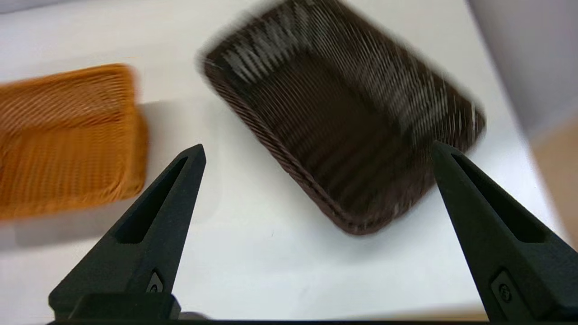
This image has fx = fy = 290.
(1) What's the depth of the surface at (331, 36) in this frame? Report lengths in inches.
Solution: 15.7 inches
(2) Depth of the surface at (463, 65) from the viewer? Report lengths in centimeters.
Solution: 41.7 centimeters
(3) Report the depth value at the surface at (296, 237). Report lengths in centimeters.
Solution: 37.0 centimeters
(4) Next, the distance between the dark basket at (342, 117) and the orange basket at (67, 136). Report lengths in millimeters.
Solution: 427 millimeters
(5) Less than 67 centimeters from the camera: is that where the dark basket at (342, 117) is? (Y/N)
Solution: Y
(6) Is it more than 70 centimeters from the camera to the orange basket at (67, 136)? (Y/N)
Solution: N
